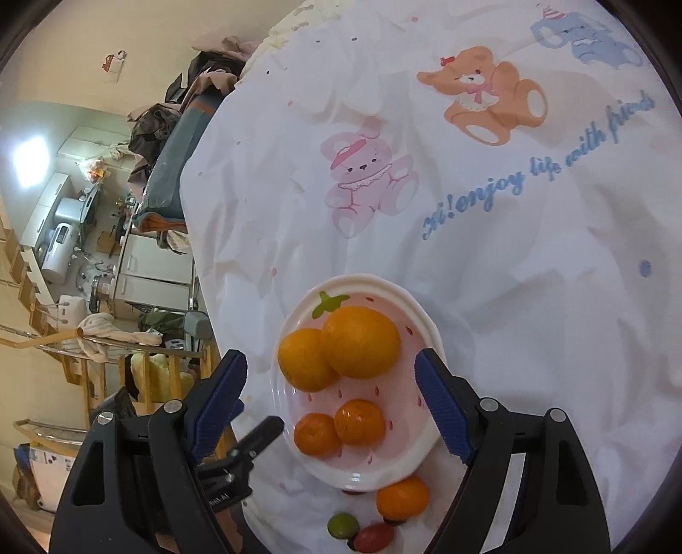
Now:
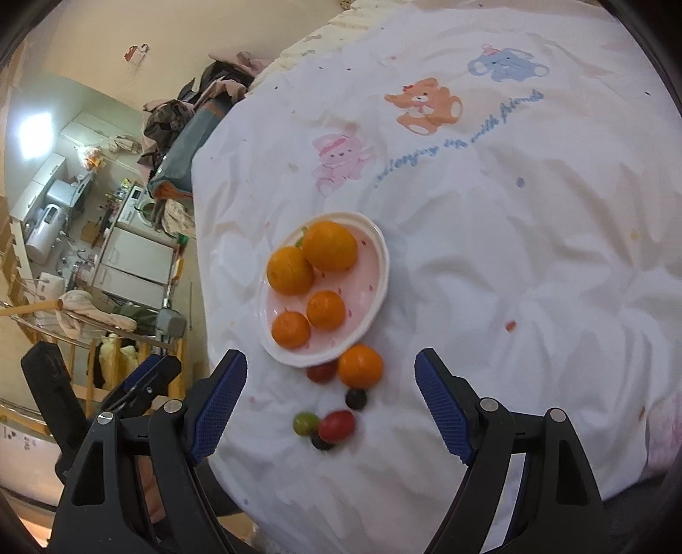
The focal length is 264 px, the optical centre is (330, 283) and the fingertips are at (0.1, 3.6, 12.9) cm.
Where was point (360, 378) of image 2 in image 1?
[400, 513]
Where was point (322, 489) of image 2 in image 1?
out of view
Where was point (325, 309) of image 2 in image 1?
[358, 429]
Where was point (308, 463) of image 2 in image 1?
out of view
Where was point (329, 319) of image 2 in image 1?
[363, 440]
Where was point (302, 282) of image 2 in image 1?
[326, 381]
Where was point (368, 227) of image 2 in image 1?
[415, 312]
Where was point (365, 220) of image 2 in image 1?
[409, 301]
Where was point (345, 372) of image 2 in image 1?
[383, 509]
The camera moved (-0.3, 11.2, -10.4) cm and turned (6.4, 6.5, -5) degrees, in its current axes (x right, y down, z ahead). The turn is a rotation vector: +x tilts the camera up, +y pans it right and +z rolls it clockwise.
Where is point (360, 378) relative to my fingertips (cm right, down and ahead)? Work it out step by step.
Match in image 1: (400, 513)
Lens distortion: too large to triangulate
Depth by eye ≈ 22.5 cm
Right of the camera ≈ 2.6 cm
Down from the camera ≈ 8.5 cm
Offset = (right, down, depth) - fingertips = (2.6, 8.5, 22.5) - (0.1, 3.6, 12.9) = (2.5, 4.9, 9.6) cm
Would closing now pinch that exact spot? no
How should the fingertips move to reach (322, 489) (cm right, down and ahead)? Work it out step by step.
Match in image 1: out of view, so can't triangulate
Depth by eye ≈ 21.0 cm
Right of the camera ≈ -0.9 cm
Down from the camera ≈ 21.3 cm
Offset = (right, down, depth) - fingertips = (-0.9, 21.3, 21.0) - (0.1, 3.6, 12.9) = (-1.0, 17.7, 8.1) cm
Would closing now pinch that exact spot? no
